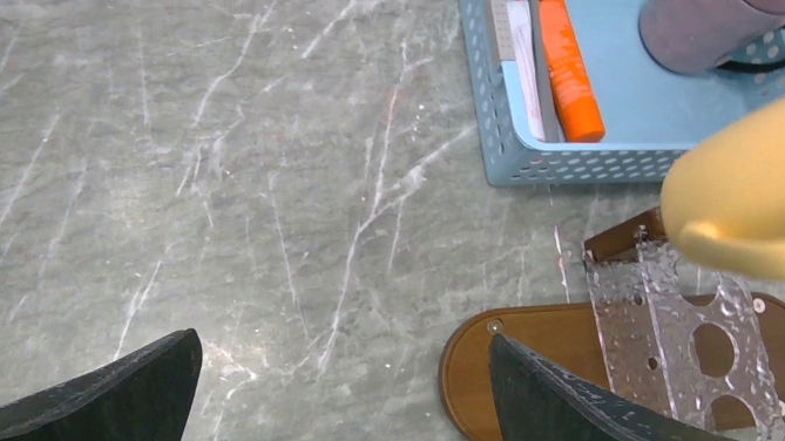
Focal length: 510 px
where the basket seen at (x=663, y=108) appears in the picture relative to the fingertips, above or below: above
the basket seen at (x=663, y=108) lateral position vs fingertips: 27.2 centimeters to the right
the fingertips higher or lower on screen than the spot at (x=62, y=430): higher
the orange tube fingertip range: 34.8 centimeters
